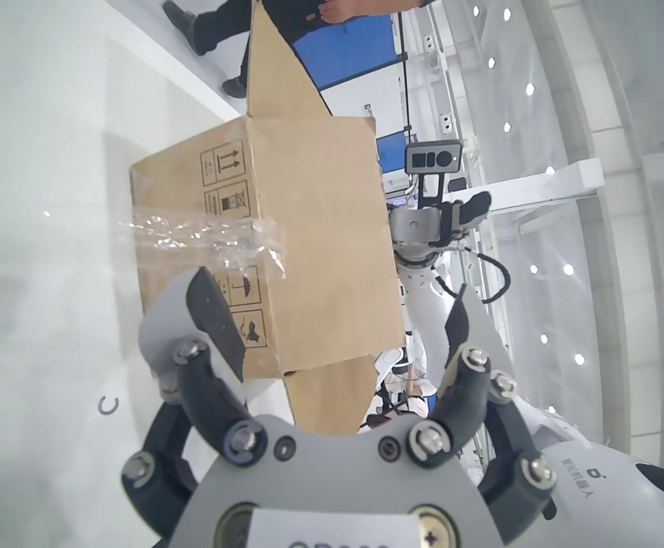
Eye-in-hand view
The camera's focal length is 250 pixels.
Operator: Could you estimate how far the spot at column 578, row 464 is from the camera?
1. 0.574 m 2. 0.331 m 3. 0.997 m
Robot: 2.
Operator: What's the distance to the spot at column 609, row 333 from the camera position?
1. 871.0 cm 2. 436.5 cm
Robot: 2.
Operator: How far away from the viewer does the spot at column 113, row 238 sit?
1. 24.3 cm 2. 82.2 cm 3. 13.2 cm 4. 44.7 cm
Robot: 1.
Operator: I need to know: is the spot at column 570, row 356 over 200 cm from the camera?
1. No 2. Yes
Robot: 2.
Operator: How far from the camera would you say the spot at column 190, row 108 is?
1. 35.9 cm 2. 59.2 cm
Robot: 1.
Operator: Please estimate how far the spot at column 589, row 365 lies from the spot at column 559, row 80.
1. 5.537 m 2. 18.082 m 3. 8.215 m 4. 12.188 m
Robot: 1.
